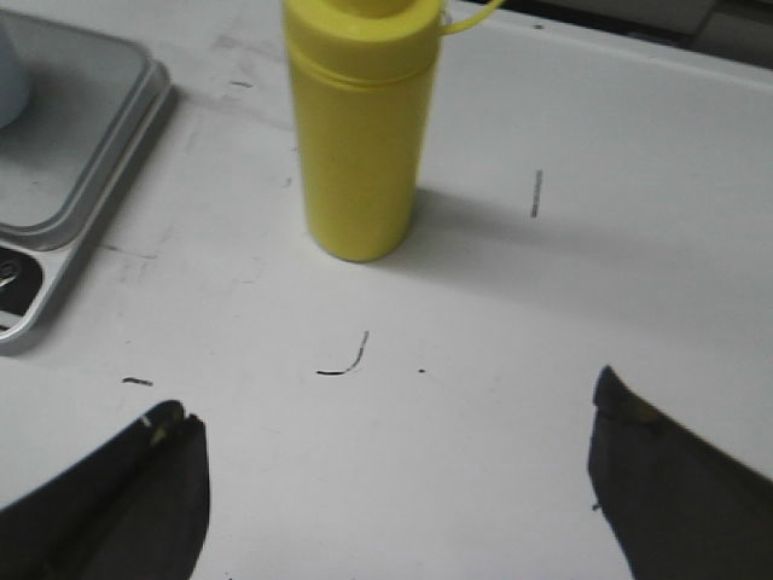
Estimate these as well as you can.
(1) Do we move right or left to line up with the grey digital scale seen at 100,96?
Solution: Should be left.
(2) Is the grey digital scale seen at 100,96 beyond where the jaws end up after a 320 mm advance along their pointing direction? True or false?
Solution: False.
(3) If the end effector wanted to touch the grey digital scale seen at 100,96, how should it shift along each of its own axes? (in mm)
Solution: Go 165 mm left, 47 mm up and 256 mm forward.
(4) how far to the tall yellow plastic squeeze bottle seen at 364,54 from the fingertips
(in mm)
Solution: Distance is 147 mm.
